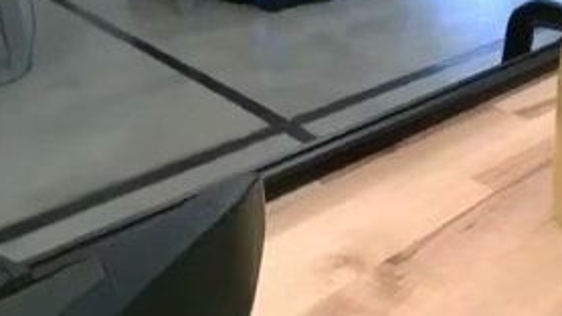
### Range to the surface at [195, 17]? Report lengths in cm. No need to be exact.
349 cm

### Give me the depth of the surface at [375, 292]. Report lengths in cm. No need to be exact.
37 cm

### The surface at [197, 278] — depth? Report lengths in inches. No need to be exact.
3 in

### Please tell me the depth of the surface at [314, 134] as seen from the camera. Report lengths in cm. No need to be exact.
232 cm

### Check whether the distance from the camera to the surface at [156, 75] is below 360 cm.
yes

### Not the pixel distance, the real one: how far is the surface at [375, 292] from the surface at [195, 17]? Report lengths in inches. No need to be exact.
129 in

